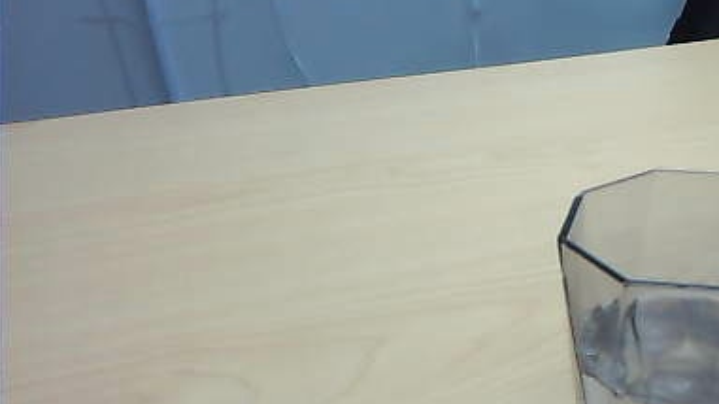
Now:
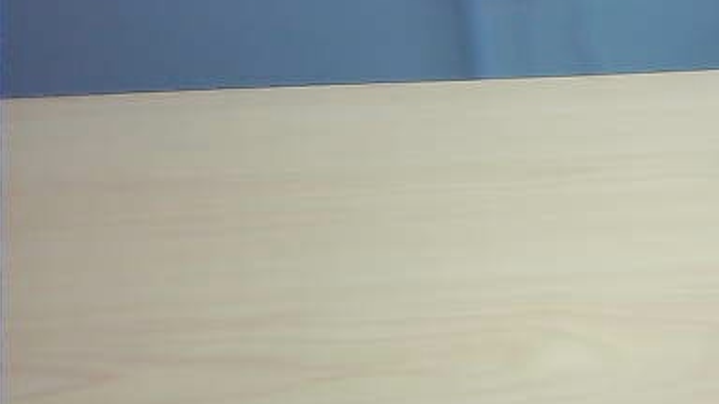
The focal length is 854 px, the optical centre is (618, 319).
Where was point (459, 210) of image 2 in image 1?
[93, 254]
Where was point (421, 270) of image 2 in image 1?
[43, 326]
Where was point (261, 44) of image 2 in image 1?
out of view
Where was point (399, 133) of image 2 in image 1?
[26, 176]
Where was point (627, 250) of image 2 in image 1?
[285, 273]
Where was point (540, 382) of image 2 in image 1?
out of view
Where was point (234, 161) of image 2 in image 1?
out of view
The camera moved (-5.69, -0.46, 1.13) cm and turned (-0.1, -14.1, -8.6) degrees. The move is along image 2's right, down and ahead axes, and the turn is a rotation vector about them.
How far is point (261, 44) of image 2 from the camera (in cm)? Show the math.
In image 1: out of view, so can't triangulate
Depth ≈ 174.1 cm
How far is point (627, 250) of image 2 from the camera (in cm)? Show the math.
In image 1: (285, 273)
Lens distortion: small
With the camera's turn undone = (285, 273) rotated by (0.1, 14.1, 8.6) degrees = (519, 243)
Shift in x = 519 − 627 = -108 px
Pixels from centre = 519 − 618 = -99 px
Depth = (focal length × move right − pixels from centre × move ahead) ÷ shift = (854 × (-5.69) − (-99) × 1.13) ÷ (-108) = (-4859.26 − (-111.87)) ÷ (-108) = -4747.39 ÷ (-108) = 44.0 cm
